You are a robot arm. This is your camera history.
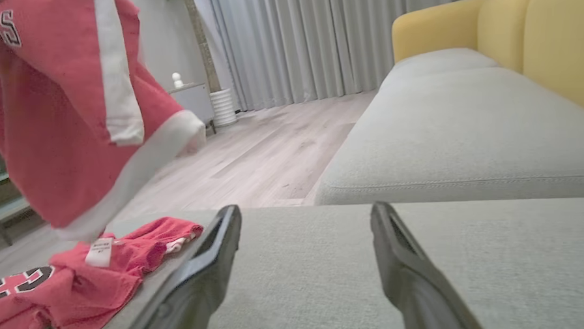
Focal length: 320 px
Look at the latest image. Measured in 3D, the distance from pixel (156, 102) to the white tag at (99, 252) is twenty-two centimetres.
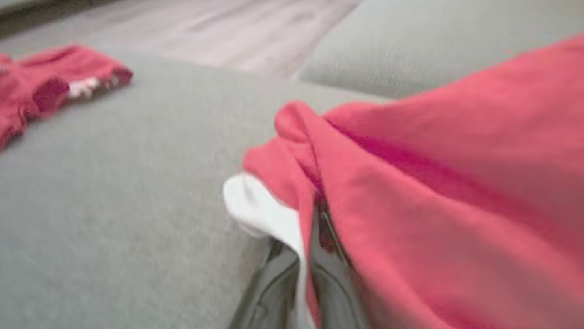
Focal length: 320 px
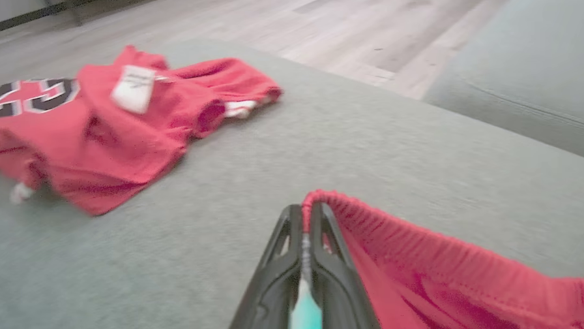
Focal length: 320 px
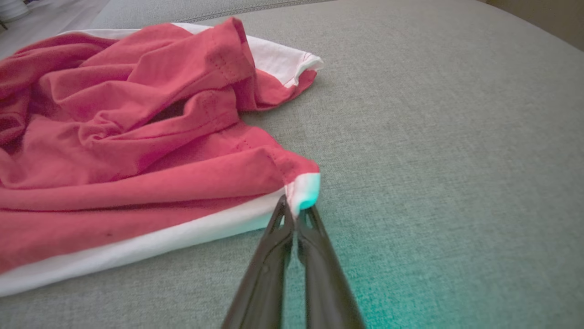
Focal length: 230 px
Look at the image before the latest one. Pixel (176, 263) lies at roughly eighteen centimetres from the camera.
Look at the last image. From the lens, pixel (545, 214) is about eleven centimetres away.
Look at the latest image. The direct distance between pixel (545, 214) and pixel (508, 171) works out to three centimetres.
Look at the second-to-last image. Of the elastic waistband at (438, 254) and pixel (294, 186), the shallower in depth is the elastic waistband at (438, 254).
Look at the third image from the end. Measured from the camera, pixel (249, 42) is one hundred fifty-four centimetres away.
